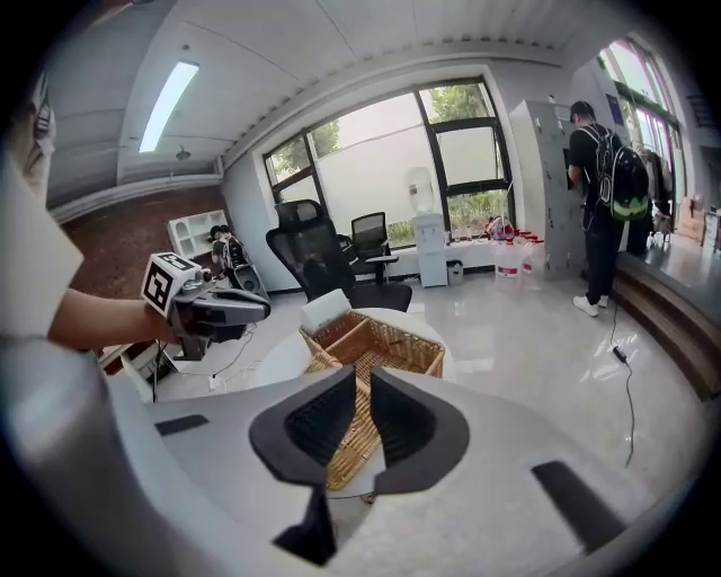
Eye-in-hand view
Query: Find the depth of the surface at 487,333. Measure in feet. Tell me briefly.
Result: Estimated at 3.7 feet.
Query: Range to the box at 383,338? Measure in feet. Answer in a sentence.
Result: It's about 1.2 feet away.
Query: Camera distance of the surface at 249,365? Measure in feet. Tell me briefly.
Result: Depth: 4.7 feet.
